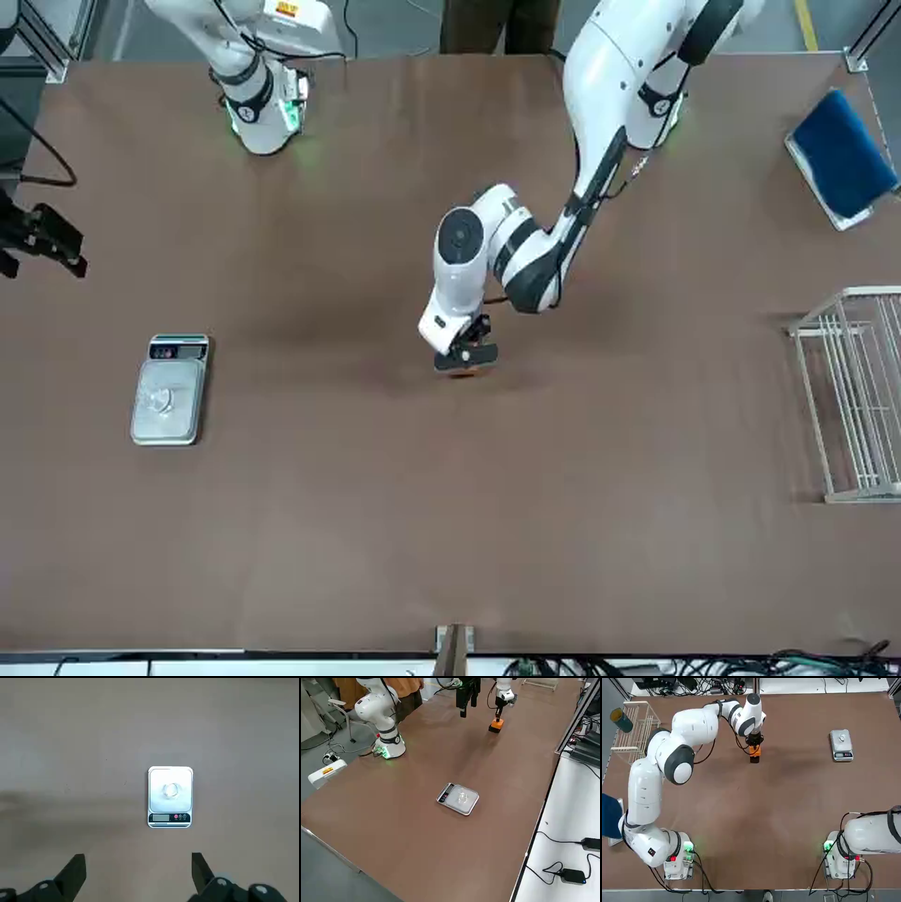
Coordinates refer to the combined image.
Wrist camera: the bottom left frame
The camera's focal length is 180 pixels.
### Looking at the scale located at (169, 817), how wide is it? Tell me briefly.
The physical width of the scale located at (169, 817) comes out to 5.6 inches.

